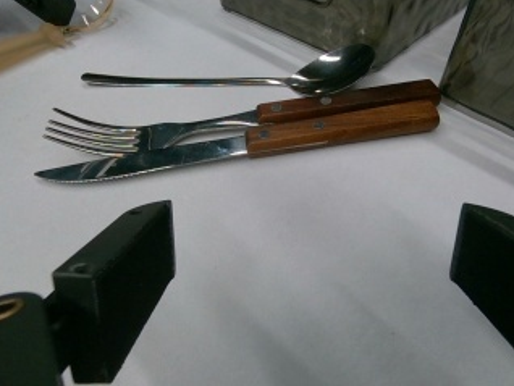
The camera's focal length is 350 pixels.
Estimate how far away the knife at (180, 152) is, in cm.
17.4
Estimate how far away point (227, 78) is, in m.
0.215
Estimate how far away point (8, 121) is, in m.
0.207
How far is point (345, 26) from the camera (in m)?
0.202
